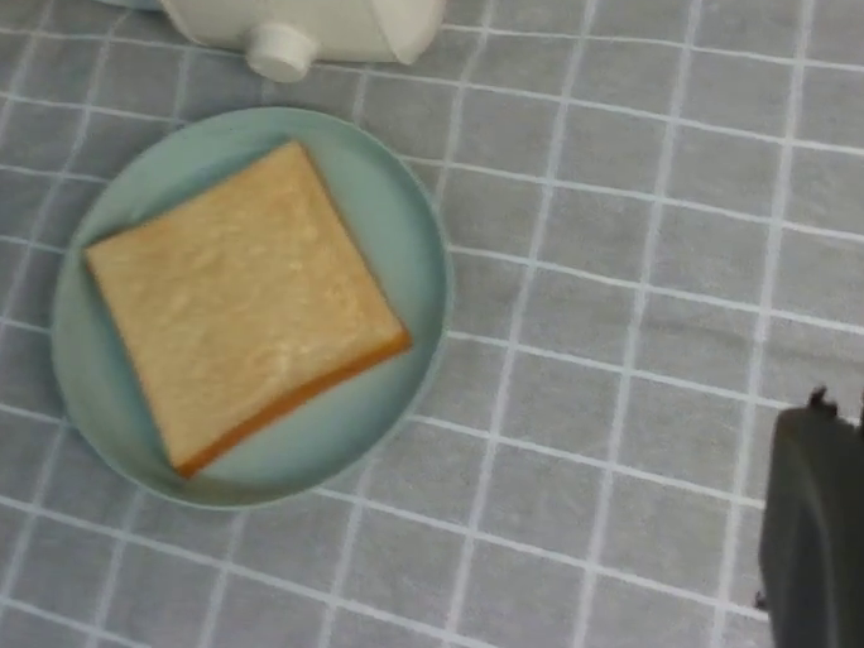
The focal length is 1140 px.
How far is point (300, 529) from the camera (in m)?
0.492
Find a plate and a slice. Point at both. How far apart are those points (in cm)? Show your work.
Plate: at (308, 447), depth ≈ 50.1 cm
Slice: at (241, 292), depth ≈ 48.5 cm
Difference in the image plane ≈ 7.4 cm
Depth difference = 50.1 - 48.5 = 1.6 cm
Distance = √(difference in the image plane² + depth difference²) = √(7.4² + 1.6²) = 7.6 cm
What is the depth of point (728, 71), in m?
0.534
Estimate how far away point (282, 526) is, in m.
0.494
